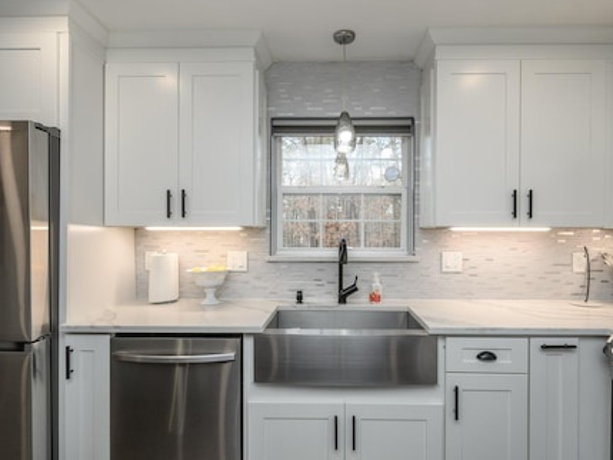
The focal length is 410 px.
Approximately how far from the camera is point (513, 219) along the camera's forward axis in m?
2.16

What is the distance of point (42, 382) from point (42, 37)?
5.18ft

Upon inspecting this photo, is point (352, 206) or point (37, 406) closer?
point (37, 406)

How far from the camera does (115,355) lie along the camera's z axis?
191cm

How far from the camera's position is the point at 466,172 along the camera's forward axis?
2182 millimetres

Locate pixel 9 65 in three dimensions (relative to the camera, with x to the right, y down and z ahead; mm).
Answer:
(-1396, -777, 2042)

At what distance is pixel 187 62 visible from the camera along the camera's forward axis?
2299 millimetres

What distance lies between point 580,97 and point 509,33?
0.52 meters

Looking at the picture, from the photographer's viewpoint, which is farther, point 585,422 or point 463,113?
point 463,113

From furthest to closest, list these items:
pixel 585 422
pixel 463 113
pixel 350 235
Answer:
pixel 350 235
pixel 463 113
pixel 585 422

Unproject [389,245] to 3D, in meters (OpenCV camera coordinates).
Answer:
(0.55, 0.10, 2.66)

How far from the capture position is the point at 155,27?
7.40 ft

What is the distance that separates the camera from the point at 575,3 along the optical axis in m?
1.92

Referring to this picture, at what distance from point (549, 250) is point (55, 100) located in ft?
9.20

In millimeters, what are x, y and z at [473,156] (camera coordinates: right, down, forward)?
(908, -395, 2178)

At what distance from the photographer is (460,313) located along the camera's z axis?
6.83ft

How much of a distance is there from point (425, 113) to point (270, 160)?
1.00 metres

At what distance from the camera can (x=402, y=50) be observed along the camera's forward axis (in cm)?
243

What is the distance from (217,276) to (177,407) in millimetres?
754

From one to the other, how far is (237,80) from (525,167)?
5.33ft

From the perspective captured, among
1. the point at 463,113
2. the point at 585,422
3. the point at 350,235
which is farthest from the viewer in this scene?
the point at 350,235

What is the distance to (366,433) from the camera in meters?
1.81

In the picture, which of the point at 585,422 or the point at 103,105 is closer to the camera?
the point at 585,422
